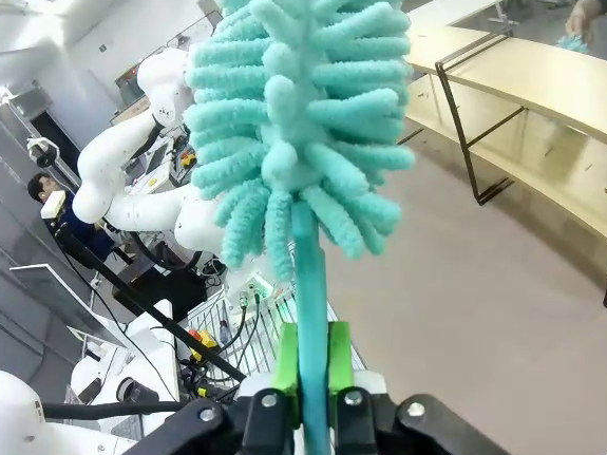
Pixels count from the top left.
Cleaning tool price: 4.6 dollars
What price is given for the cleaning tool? The price given for the cleaning tool is 4.6 dollars.
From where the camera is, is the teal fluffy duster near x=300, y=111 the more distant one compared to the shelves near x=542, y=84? Nope
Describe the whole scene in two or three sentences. A gripper with green pads holds a fluffy teal duster upright in the middle of an indoor workspace. White robot arms, cables and equipment are on the left, where a dark-haired person can also be seen. On the right are pale wooden surfaces with dark metal supports, and a hand is visible in the top corner.
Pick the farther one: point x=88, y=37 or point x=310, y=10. Point x=88, y=37
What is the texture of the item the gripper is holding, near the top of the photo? It is covered in soft, fuzzy, finger-like strands.
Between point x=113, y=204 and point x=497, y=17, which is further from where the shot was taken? Point x=497, y=17
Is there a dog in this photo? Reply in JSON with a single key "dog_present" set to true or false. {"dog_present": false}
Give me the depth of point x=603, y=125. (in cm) 35.9 cm
